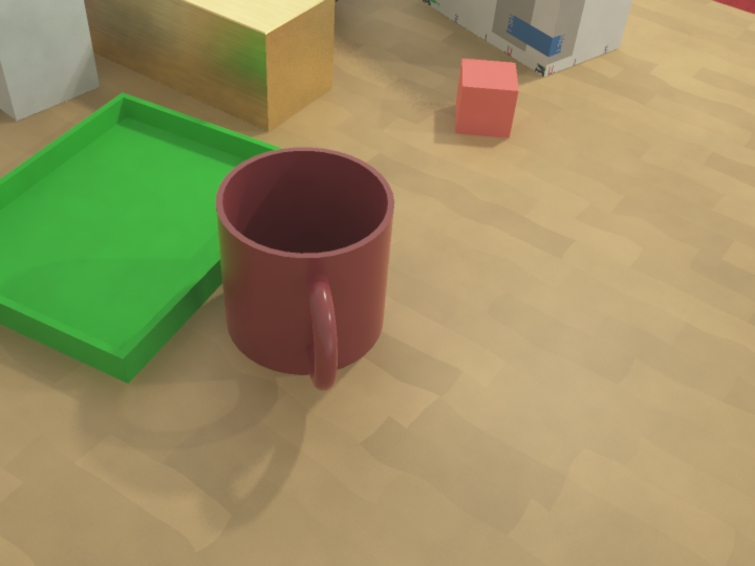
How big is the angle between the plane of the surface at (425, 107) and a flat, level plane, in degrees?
0

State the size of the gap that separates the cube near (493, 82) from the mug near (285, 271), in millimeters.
157

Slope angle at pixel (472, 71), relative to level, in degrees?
0

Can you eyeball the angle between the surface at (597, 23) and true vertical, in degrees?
0

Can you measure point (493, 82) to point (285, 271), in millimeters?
255

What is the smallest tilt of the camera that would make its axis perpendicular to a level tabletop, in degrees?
46

